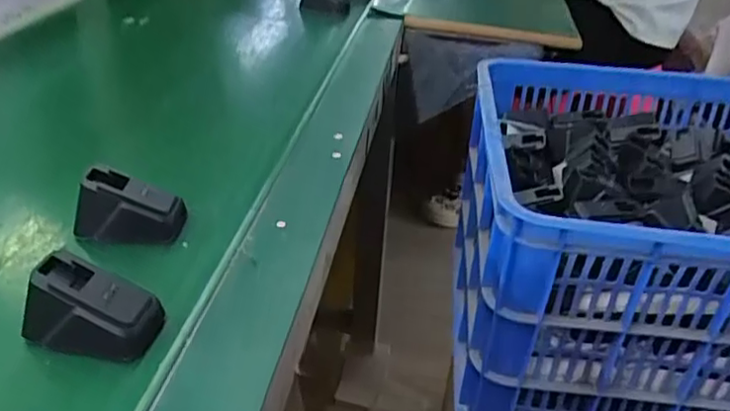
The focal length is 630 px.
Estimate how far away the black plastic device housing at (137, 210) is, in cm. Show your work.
Opposite edges: (75, 212), (187, 212)
True size ≈ 7.6 cm
Size in pixels = 187 − 75 = 112 px
Distance from the camera = focal length × true size ÷ size in pixels = 630 × 7.6 ÷ 112 = 42.8 cm
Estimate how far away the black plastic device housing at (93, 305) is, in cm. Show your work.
Opposite edges: (30, 276), (156, 337)
True size ≈ 7.7 cm
Size in pixels = √((156 − 30)² + (337 − 276)²) = 140 px
Distance from the camera = focal length × true size ÷ size in pixels = 630 × 7.7 ÷ 140 = 34.6 cm
